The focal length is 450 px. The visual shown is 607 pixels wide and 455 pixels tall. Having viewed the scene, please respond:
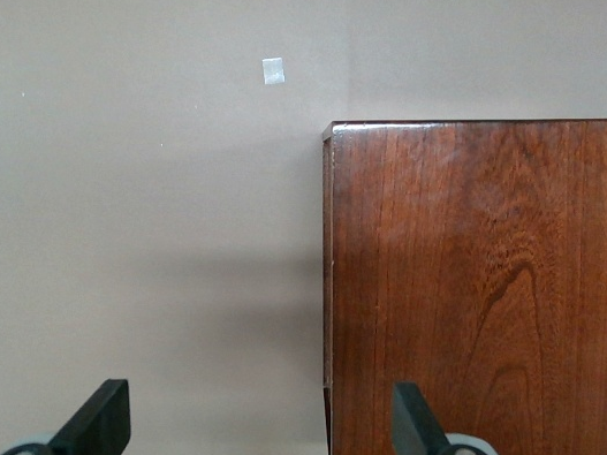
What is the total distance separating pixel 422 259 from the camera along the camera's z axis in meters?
0.367

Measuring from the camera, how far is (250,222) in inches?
22.53

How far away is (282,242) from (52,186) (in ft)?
1.004

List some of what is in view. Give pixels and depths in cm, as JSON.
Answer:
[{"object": "box", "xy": [495, 297], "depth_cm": 37.3}]

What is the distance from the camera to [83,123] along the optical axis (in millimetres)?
550

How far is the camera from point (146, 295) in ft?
1.924

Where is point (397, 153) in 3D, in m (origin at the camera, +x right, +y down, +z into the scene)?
(0.074, -0.058, 0.352)

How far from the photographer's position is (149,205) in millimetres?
568

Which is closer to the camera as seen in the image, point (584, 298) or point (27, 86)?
point (584, 298)

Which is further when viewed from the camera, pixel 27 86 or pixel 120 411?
pixel 27 86

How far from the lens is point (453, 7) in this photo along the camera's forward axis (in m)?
0.531

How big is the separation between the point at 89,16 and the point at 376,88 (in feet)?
1.182

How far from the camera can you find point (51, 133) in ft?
1.809

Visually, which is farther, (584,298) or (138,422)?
(138,422)

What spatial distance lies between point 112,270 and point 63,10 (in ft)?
1.073

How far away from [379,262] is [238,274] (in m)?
0.263

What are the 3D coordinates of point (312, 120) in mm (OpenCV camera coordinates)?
(11, -133, 552)

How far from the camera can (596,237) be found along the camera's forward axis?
365mm
